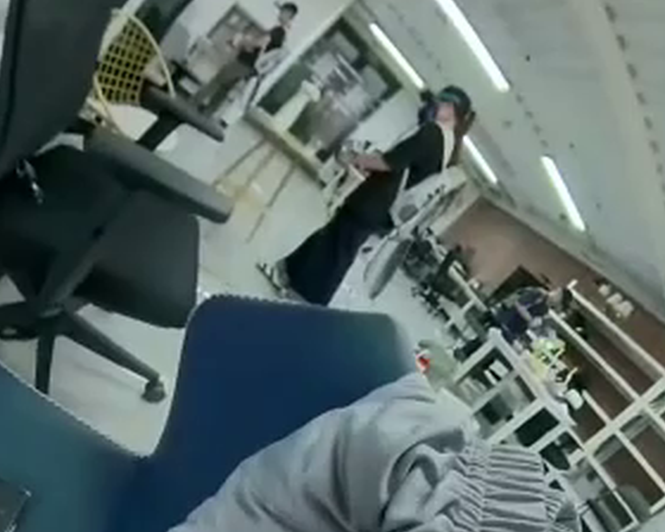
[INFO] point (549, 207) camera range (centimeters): 453
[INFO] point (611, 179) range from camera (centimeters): 319
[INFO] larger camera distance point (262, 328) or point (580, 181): point (580, 181)
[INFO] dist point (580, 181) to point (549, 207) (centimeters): 72
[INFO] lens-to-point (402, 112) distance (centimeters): 497
